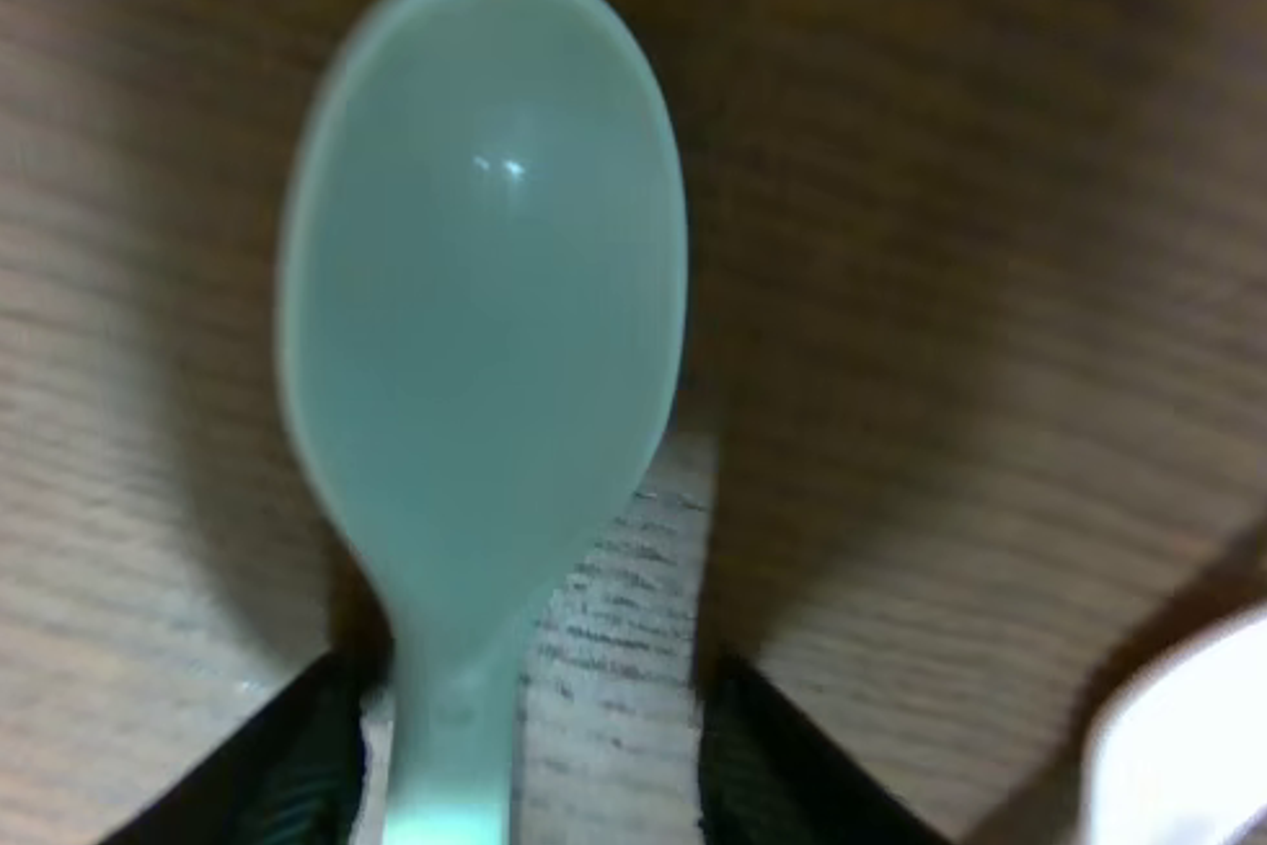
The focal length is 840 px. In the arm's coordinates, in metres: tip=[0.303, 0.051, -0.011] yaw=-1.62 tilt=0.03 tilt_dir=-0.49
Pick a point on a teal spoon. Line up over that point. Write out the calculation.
Teal spoon: pixel (479, 326)
Spot straight below the gripper: (509, 697)
Error right in the image: about -0.003 m
Error up in the image: about 0.047 m
Image right, in the arm's axes = (cos(yaw), sin(yaw)) = (cos(-1.62), sin(-1.62)) = (-0.049, -0.999)
Image up, in the arm's axes = (-sin(yaw), cos(yaw)) = (0.999, -0.049)
Move = error right * image right + error up * image up = -0.003 * (-0.049, -0.999) + 0.047 * (0.999, -0.049) = (0.047, 0.001) m
Goal = tip + move = (0.303, 0.051) + (0.047, 0.001) = (0.350, 0.052) m
Distance to move = sqrt(0.047^2 + 0.001^2) = 0.047 m
Lined up before moving (within 0.02 m)? 0.047 >= 0.02, so no
